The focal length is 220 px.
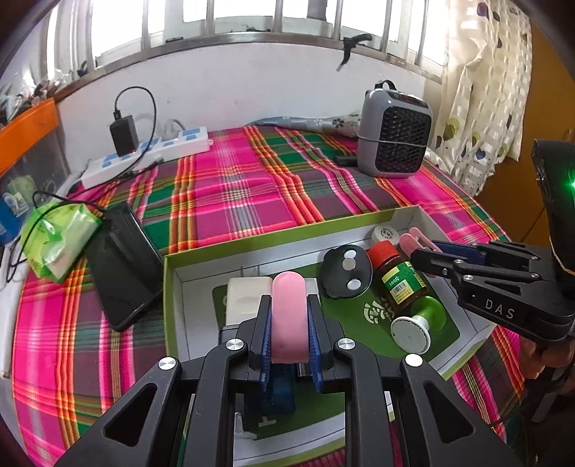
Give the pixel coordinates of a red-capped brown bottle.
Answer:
(395, 277)

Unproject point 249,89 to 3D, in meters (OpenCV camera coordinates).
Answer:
(-0.079, -0.325, 0.377)

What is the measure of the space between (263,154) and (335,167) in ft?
0.369

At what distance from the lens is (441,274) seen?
13.3cm

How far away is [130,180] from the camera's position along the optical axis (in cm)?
27.5

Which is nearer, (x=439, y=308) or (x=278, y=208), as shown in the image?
(x=439, y=308)

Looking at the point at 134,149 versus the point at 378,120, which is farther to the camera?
the point at 134,149

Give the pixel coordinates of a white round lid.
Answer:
(386, 234)

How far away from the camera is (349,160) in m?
0.312

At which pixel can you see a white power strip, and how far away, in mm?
(151, 151), 293 mm

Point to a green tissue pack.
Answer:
(58, 237)

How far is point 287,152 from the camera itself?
1.099 feet

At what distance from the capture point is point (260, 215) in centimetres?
22.6

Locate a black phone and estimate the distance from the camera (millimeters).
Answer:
[122,266], 162 millimeters

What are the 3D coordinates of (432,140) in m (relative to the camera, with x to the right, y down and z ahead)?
(0.435, -0.310, 0.503)

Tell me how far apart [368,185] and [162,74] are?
0.444 metres

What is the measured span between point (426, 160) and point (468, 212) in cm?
17.8

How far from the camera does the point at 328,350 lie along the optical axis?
7.5 cm

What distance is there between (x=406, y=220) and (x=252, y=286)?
6.73 inches

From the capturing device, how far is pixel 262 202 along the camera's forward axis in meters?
0.241

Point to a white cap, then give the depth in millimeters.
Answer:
[413,332], 120 millimeters

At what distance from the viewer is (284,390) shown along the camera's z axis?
10.6 cm

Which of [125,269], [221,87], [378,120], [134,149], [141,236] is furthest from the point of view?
[221,87]
